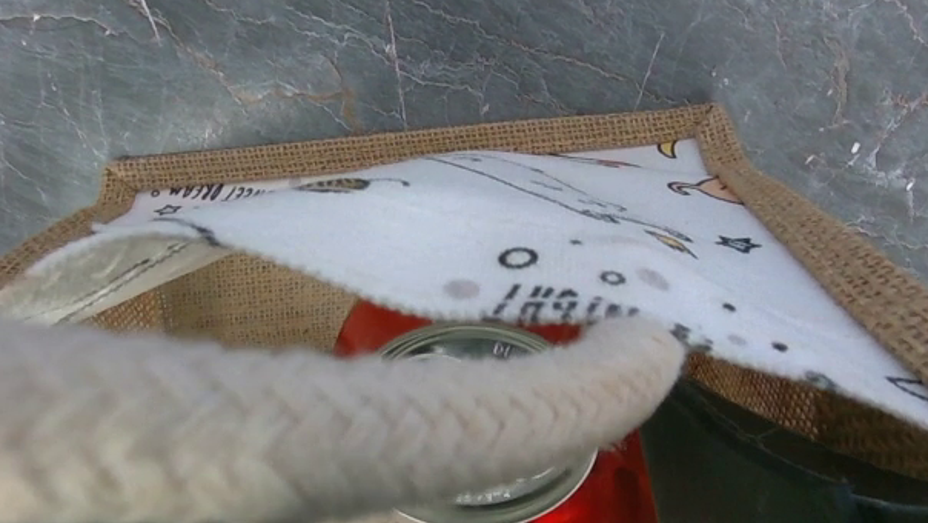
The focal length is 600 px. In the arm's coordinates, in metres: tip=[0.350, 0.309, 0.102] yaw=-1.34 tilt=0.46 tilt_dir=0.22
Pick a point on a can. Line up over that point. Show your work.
Can: at (520, 500)
Spot straight below the gripper: (483, 254)
Gap right in the picture ≈ 0.009 m
Gap up in the picture ≈ -0.019 m
Picture right, in the arm's axes = (cos(yaw), sin(yaw)) = (cos(-1.34), sin(-1.34)) = (0.229, -0.973)
Picture up, in the arm's axes = (-sin(yaw), cos(yaw)) = (0.973, 0.229)
Move = gap right · picture right + gap up · picture up = 0.009 · (0.229, -0.973) + (-0.019) · (0.973, 0.229) = (-0.016, -0.013) m
Target = tip + move = (0.350, 0.309) + (-0.016, -0.013) = (0.334, 0.296) m
Distance to move = √((-0.016)² + (-0.013)²) = 0.021 m
Lined up before moving (within 0.02 m)? 0.021 ≥ 0.02, so no
